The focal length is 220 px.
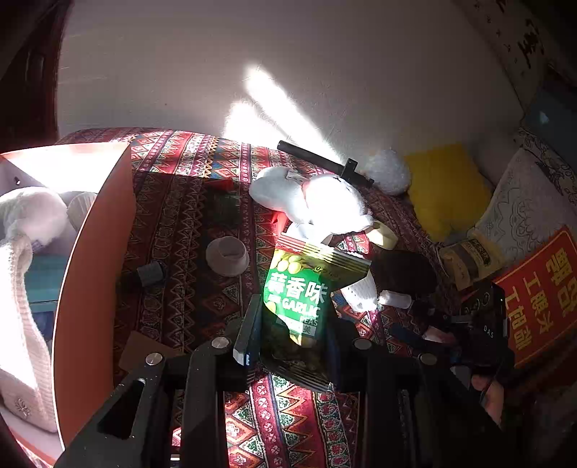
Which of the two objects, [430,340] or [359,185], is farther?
[359,185]

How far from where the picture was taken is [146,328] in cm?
19.8

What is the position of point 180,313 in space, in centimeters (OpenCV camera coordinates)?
(-12.4, 8.0, 22.7)

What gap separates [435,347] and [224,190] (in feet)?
1.40

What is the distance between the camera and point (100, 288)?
5.98 inches

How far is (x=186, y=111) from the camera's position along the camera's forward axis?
1.622 ft

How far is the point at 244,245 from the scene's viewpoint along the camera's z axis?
0.974 feet

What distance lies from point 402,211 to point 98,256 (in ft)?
2.53

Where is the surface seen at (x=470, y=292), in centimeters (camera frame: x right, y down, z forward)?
(58.0, 15.4, 51.7)

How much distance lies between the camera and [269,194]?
337 millimetres

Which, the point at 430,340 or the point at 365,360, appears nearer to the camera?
the point at 365,360

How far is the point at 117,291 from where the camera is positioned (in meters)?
0.20

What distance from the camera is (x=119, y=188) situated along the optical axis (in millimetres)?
191

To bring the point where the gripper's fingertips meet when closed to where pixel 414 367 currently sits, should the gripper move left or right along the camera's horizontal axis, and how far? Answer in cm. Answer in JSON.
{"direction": "right", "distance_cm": 4.8}

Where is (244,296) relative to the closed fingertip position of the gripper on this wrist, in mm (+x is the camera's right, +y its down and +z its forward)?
(-55, 32, 145)

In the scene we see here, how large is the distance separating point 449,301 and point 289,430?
52.6cm

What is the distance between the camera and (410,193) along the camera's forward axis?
0.71m

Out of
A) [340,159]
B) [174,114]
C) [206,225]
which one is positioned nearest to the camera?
[206,225]

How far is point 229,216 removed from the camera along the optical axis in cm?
34.9

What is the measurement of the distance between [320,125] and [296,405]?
0.67 meters

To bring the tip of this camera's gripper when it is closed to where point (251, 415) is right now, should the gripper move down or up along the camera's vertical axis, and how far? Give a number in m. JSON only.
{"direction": "down", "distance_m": 0.149}

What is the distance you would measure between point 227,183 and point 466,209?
0.78 m

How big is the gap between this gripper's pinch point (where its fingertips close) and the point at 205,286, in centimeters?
16.8

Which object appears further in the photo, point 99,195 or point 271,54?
point 271,54

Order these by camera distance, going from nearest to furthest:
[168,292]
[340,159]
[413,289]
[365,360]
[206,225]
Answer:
[365,360] → [168,292] → [206,225] → [413,289] → [340,159]

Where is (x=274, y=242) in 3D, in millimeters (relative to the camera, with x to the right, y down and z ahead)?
(-20, -3, 356)

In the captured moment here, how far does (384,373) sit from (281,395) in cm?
19.8
